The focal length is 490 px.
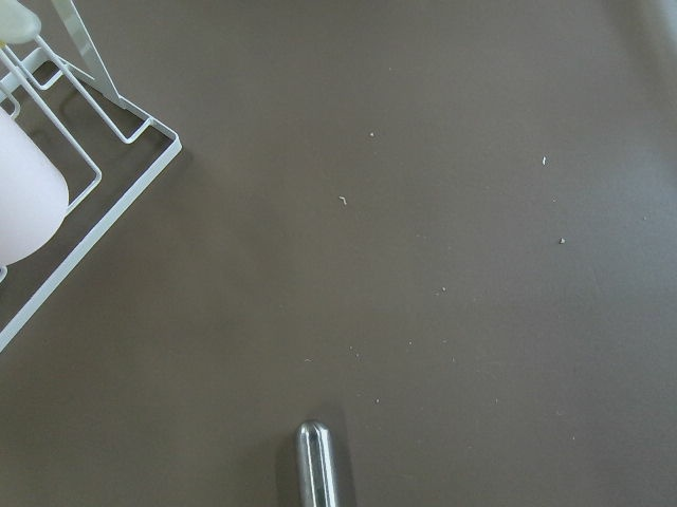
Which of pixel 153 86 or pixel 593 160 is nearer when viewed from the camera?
pixel 153 86

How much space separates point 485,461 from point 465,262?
0.142 m

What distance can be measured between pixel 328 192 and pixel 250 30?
161mm

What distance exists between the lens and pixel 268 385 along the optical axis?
0.332 meters

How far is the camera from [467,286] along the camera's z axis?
14.63 inches

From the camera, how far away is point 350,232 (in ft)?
1.222

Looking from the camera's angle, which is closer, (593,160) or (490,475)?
(490,475)

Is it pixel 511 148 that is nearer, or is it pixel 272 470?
pixel 272 470

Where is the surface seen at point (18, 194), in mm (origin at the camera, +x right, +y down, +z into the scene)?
(-151, -29, 231)

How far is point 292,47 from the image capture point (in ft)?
1.365

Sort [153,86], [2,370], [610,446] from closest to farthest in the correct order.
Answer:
1. [2,370]
2. [610,446]
3. [153,86]

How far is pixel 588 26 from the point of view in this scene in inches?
18.37

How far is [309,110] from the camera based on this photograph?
40.0cm

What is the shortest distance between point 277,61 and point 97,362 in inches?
10.64

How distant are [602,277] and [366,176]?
0.665 feet

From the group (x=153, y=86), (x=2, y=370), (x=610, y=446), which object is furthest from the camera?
(x=153, y=86)

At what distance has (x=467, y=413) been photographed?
34.4 cm

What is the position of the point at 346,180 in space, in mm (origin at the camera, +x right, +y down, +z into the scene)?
(6, -60, 385)

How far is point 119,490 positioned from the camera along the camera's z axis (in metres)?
0.302

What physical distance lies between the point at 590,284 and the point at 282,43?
319 millimetres

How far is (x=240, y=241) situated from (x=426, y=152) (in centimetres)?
16.7

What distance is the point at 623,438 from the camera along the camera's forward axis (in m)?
0.352

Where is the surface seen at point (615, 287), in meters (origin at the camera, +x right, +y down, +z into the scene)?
(0.217, 0.025, 0.387)
